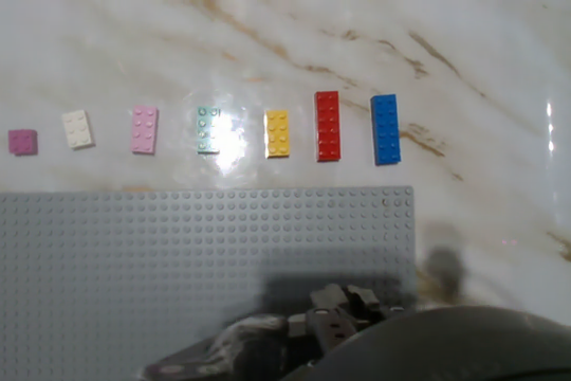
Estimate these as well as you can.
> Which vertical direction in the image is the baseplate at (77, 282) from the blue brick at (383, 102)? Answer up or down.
down
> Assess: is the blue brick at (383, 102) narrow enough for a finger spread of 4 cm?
yes
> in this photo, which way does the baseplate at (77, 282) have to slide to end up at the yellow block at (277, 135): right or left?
right
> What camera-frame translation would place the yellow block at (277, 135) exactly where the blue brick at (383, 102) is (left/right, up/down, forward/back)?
right 7.5 cm, up 2.4 cm and forward 0.2 cm
